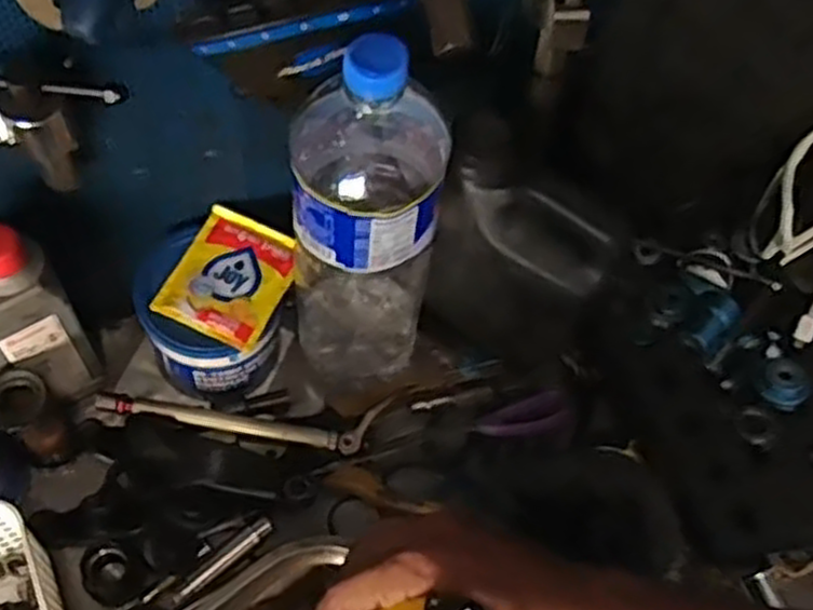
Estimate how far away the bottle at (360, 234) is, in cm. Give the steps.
Endpoints: (369, 33), (369, 384)
True size ≈ 22.6 cm
Size in pixels = 384 − 33 = 351 px
Focal length ≈ 850 px
Distance = focal length × true size ÷ size in pixels = 850 × 22.6 ÷ 351 = 54.7 cm
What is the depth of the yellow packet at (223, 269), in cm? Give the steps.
Endpoints: (263, 223), (196, 332)
True size ≈ 9.1 cm
Size in pixels = √((263 − 196)² + (332 − 223)²) = 128 px
Distance = focal length × true size ÷ size in pixels = 850 × 9.1 ÷ 128 = 60.4 cm
